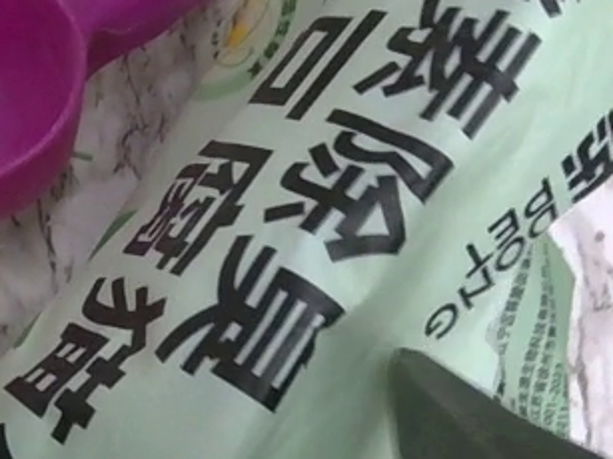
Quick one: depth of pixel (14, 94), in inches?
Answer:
8.7 in
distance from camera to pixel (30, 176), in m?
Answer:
0.204 m
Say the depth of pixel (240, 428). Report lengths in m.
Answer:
0.117 m
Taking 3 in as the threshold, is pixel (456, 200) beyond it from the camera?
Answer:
Yes
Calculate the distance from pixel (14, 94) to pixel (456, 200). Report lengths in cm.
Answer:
13.5 cm
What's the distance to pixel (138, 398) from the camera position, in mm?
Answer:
120 mm
